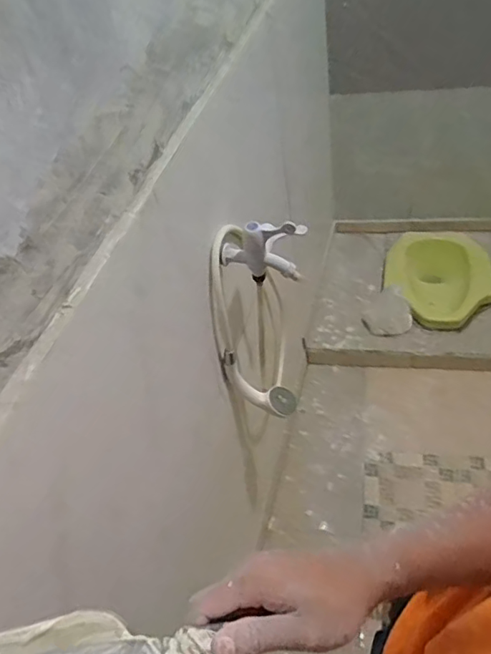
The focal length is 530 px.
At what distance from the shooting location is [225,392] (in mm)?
1022

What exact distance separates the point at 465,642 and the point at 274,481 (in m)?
1.164

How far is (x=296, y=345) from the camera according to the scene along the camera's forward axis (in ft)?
5.683

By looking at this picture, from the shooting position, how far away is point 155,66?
679 mm

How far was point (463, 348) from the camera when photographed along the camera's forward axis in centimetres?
170.7

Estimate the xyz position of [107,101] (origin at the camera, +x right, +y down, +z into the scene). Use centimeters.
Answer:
(-15.4, -25.2, 58.9)

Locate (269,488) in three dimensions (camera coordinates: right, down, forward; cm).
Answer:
(6.8, 45.9, 149.6)

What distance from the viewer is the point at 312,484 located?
151.3 centimetres

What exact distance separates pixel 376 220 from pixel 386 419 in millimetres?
840

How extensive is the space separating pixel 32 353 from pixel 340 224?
174.1cm

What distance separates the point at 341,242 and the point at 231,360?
125.1 centimetres

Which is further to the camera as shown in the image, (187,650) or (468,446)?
(468,446)

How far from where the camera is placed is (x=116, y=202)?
24.37 inches

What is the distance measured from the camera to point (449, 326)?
1767 mm

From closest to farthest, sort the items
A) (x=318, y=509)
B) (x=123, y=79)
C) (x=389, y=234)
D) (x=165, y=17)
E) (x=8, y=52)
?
1. (x=8, y=52)
2. (x=123, y=79)
3. (x=165, y=17)
4. (x=318, y=509)
5. (x=389, y=234)

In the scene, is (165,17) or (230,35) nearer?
(165,17)

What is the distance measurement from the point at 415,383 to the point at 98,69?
140.4 cm

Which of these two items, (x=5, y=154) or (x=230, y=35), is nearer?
(x=5, y=154)

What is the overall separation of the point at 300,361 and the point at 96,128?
127.0 centimetres

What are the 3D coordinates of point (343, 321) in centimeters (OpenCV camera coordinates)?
(33.7, -1.8, 180.2)

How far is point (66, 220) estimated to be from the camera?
0.533 metres

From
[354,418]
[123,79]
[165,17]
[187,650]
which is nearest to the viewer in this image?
[187,650]

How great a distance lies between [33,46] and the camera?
0.472 metres
